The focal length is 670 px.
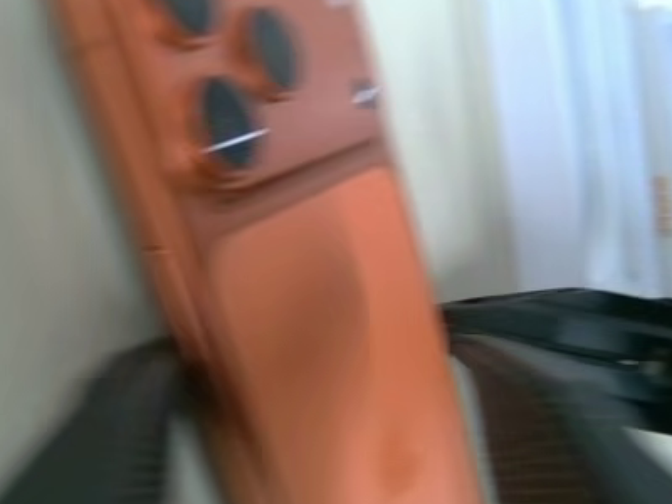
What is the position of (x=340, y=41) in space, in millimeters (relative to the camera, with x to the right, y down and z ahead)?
(0, -40, 129)

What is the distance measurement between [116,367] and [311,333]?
0.03 m

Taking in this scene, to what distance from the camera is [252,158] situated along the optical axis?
9.9 cm

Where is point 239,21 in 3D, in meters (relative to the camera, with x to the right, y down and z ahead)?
(-0.015, -0.035, 0.103)

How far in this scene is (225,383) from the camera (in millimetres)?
91

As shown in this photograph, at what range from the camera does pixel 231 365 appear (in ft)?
0.30

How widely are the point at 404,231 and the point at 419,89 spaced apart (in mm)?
59

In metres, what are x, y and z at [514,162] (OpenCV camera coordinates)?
(0.056, -0.028, 0.220)

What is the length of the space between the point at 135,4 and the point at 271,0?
0.100 feet

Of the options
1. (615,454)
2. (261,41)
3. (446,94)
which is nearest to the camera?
(615,454)

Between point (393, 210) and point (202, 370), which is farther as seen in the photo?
point (393, 210)

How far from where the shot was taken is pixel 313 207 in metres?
0.11

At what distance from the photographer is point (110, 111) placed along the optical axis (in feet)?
0.28

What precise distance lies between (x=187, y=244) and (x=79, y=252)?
1.6cm

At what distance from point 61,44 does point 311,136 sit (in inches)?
1.66

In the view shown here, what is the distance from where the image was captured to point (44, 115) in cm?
8.9

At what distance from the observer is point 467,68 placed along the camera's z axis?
0.20 meters

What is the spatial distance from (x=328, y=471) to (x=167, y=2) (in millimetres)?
73

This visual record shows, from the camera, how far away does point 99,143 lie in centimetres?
9.6

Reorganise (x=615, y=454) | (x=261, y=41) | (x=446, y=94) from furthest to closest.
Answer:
1. (x=446, y=94)
2. (x=261, y=41)
3. (x=615, y=454)

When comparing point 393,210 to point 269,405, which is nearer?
point 269,405

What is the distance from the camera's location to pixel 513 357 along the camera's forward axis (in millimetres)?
100
